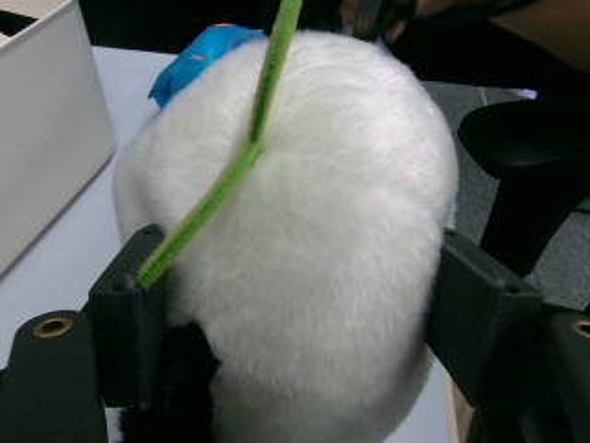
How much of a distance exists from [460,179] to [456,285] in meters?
1.396

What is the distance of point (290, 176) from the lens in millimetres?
83

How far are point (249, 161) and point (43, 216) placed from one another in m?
0.292

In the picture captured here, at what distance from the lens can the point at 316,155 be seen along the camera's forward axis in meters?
0.084

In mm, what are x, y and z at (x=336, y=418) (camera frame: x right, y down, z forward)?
(8, 41, 84)

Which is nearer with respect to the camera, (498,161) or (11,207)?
(11,207)

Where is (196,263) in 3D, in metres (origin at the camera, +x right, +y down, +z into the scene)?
(-0.022, 0.009, 0.086)

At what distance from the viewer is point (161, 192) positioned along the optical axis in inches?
3.54

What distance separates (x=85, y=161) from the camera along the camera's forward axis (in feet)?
1.087

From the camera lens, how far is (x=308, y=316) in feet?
0.267

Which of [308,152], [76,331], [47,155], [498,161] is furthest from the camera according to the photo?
[498,161]

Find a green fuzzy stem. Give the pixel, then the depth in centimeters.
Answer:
[236, 167], 8.3 centimeters

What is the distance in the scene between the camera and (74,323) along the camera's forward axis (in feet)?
0.214

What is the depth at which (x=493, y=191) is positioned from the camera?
1352 millimetres

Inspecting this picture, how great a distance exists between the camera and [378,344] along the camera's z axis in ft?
0.275

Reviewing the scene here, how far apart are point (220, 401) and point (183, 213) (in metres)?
0.042

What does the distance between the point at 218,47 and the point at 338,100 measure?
0.329 metres

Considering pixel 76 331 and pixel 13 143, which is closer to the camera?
pixel 76 331
